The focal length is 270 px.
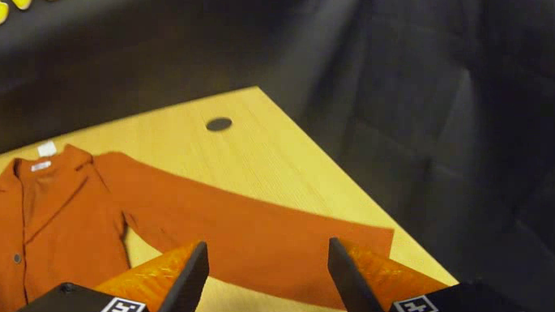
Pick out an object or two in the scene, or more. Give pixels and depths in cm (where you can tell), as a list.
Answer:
- bench (268, 151): 43.7 cm
- garment (33, 237)

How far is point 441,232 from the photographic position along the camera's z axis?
61.1cm

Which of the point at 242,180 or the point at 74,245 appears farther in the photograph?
the point at 242,180

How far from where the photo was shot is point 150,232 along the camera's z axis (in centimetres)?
29.3

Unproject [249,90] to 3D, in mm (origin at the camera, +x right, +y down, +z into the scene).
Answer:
(-73, -191, 649)

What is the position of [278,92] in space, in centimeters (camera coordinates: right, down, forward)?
(0.3, -19.0, 67.6)

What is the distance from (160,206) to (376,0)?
724 millimetres

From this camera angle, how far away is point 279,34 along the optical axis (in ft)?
1.831

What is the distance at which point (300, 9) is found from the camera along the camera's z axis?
0.528 m

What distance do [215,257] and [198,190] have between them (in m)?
0.125

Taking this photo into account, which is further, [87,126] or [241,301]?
[87,126]

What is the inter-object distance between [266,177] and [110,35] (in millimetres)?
433

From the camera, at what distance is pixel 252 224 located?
0.308 metres

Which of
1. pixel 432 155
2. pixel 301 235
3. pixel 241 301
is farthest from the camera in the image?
pixel 432 155

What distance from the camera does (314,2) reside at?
1.729ft

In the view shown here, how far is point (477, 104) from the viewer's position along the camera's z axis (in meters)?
0.445

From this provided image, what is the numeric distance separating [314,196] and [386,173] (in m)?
0.486

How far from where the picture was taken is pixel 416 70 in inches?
21.58
